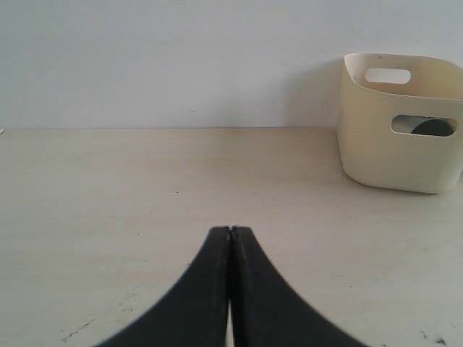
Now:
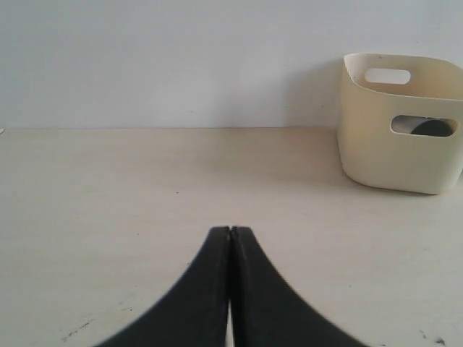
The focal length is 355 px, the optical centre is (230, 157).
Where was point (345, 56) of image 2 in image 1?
[345, 56]
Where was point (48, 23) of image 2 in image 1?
[48, 24]
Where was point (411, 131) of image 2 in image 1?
[412, 131]
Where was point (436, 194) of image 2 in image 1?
[437, 193]
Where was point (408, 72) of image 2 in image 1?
[408, 72]
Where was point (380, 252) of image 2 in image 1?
[381, 252]
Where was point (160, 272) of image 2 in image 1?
[160, 272]
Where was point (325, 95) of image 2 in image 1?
[326, 95]
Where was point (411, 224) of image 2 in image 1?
[412, 224]
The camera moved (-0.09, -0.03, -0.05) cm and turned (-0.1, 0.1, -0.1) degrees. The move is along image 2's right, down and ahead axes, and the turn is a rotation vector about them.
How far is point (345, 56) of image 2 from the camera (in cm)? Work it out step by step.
Same point in image 1: (345, 56)
Lens distortion: small
Corrected for the turn = (345, 56) rotated by (0.1, -0.1, 0.1) degrees = (345, 56)
Disparity in x = 345 - 345 = 0 px, too small to triangulate
Estimated depth ≈ 62.4 cm
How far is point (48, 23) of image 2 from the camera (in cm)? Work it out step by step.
Same point in image 1: (48, 24)
Lens distortion: small
Corrected for the turn = (48, 24) rotated by (0.1, -0.1, 0.1) degrees = (47, 23)
Disparity in x = 47 - 48 = -1 px, too small to triangulate
Estimated depth ≈ 58.5 cm
